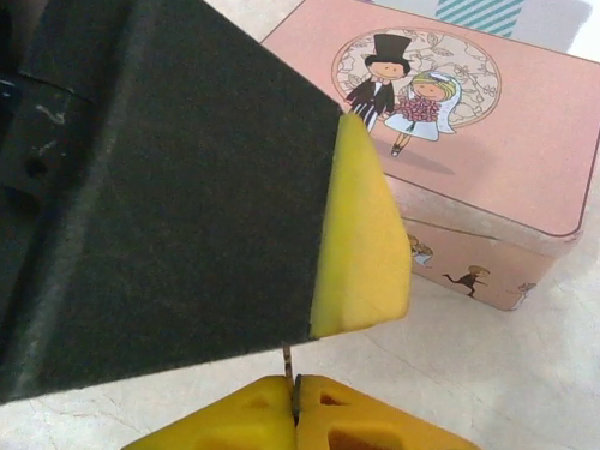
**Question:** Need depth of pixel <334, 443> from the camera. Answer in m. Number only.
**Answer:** 0.071

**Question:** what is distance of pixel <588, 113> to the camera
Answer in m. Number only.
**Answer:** 0.308

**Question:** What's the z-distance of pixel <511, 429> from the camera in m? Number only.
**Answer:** 0.273

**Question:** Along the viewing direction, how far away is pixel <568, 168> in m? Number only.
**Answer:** 0.280

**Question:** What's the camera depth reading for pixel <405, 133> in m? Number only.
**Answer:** 0.297

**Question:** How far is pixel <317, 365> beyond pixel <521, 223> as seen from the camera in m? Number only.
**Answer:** 0.039

